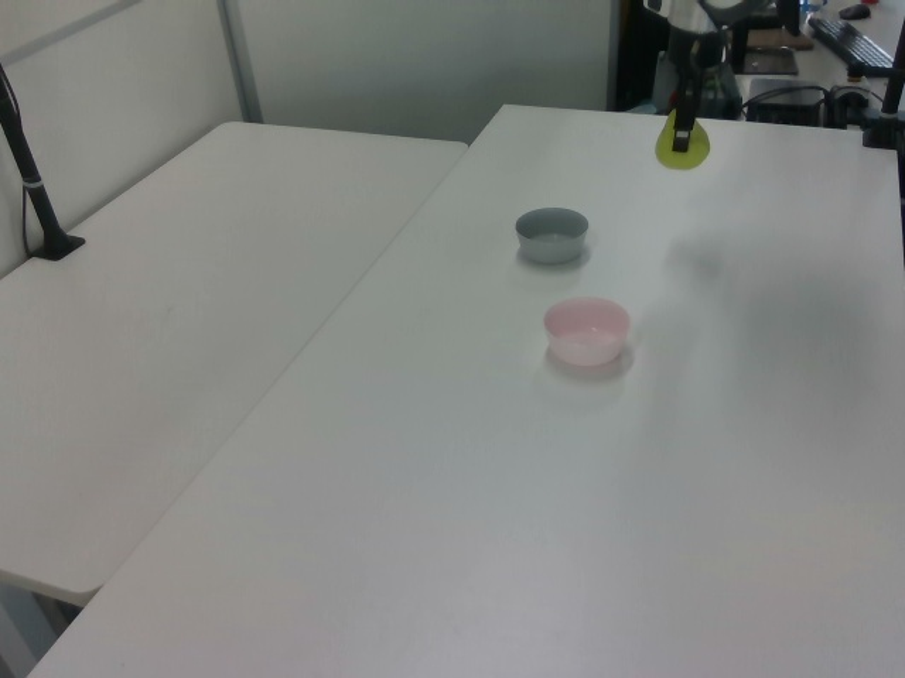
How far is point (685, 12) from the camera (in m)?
1.138
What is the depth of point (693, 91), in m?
1.200
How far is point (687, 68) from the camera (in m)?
1.187
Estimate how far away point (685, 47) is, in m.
1.171
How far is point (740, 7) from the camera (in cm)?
100.5
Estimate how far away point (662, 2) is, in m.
1.176
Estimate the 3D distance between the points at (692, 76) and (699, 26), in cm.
7.3
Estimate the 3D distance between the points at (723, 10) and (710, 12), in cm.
2.1
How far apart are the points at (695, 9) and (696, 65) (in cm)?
7.9
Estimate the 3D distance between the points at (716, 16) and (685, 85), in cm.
16.8
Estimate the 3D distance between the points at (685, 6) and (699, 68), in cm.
8.9
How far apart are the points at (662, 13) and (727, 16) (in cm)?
17.6
